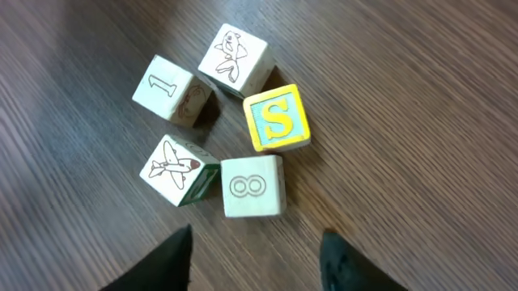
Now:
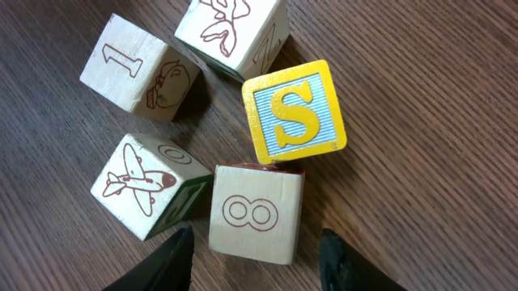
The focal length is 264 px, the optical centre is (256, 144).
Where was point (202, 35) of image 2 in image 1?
[217, 69]
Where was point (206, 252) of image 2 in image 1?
[219, 221]
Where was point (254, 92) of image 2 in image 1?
[251, 105]
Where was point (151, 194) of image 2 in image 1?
[183, 174]
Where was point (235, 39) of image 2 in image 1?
[238, 71]
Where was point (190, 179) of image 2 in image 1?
[209, 164]
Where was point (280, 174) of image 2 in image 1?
[265, 156]
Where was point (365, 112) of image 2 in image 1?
[328, 117]
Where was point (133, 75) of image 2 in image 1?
[170, 95]
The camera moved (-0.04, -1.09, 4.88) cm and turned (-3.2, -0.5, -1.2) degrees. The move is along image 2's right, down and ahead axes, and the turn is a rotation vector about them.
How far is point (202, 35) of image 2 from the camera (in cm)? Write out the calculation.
Match in image 1: (217, 69)
Lens distortion: small
Corrected for the turn = (217, 69) rotated by (3.2, 0.5, 1.2) degrees = (220, 52)
Disparity in x = 220 - 202 = 18 px
Pixels from centre = 220 - 256 = -36 px
Depth = (focal length × move right - pixels from centre × move ahead) / disparity = (264 × (-0.04) - (-36) × 4.88) / 18 = (-10.56 - (-175.68)) / 18 = 165.12 / 18 = 9.2 cm
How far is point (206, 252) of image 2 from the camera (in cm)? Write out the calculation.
Match in image 1: (219, 221)
Lens distortion: small
Corrected for the turn = (219, 221) rotated by (3.2, 0.5, 1.2) degrees = (220, 204)
Disparity in y = 204 - 252 = -48 px
Pixels from centre = 204 - 144 = 60 px
Depth = (focal length × move down - pixels from centre × move ahead) / disparity = (264 × (-1.09) - 60 × 4.88) / (-48) = (-287.76 - 292.8) / (-48) = -580.56 / (-48) = 12.1 cm
